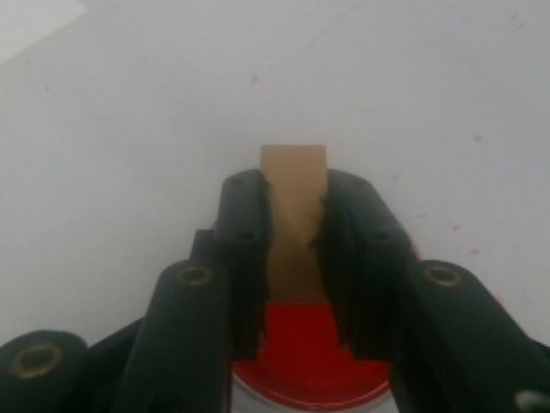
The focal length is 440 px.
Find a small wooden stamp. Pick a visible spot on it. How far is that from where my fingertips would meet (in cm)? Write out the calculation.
Where the fingertips would meet: pixel (291, 220), depth: about 11.2 cm
Small wooden stamp: pixel (295, 212), depth: about 10.3 cm
Ahead = object depth - fingertip depth = 10.3 - 11.2 = -0.9 cm
Right of the fingertips: about 0.0 cm
Down from the fingertips: about -0.2 cm
Total distance = sqrt(ahead^2 + right^2 + down^2) = sqrt((-0.9)^2 + 0.0^2 + (-0.2)^2) = 0.9 cm
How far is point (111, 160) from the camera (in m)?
0.169
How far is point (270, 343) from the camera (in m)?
0.137
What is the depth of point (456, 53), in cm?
21.2
